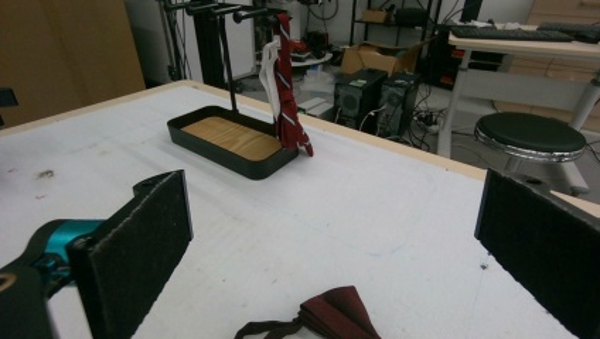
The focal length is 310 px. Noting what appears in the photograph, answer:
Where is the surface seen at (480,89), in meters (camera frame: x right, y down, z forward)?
(0.984, -0.433, 1.667)

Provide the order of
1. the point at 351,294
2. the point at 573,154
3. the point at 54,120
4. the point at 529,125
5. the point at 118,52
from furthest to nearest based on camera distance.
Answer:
the point at 118,52, the point at 529,125, the point at 573,154, the point at 54,120, the point at 351,294

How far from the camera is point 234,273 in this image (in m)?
0.275

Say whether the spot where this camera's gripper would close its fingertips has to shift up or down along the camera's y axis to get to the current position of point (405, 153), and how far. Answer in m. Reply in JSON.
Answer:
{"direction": "up", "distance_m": 0.031}

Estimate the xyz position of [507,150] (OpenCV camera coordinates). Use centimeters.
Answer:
(68.0, -6.1, 100.2)

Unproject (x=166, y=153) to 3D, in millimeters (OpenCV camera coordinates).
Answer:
(-196, -23, 451)

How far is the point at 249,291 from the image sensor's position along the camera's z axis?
0.260 m

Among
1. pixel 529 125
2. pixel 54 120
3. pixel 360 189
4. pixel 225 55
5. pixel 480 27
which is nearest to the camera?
pixel 360 189

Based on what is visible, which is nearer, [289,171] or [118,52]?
[289,171]

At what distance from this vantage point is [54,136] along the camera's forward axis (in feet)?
1.632

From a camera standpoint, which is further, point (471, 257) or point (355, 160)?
point (355, 160)

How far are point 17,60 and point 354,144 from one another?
5.839ft

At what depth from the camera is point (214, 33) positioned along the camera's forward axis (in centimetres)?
137.8

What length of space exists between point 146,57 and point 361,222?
2406 mm

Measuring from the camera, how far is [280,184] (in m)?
0.390

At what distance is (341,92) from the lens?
5.487ft

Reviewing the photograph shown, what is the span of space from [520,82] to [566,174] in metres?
0.517

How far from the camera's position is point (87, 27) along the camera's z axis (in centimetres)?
159.6

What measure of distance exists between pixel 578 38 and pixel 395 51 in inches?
54.26

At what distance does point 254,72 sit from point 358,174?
104.19 inches

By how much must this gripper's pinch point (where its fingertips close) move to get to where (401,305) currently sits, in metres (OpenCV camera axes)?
(0.074, 0.105, 0.137)

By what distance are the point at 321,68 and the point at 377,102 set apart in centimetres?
140.9

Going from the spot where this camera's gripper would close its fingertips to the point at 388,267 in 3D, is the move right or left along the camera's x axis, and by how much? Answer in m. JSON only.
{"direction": "right", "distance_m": 0.072}

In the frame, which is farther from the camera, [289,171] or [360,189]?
[289,171]

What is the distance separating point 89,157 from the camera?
17.38 inches

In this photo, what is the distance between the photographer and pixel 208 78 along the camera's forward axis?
146.5cm

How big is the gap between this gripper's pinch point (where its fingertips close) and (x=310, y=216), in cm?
23.2
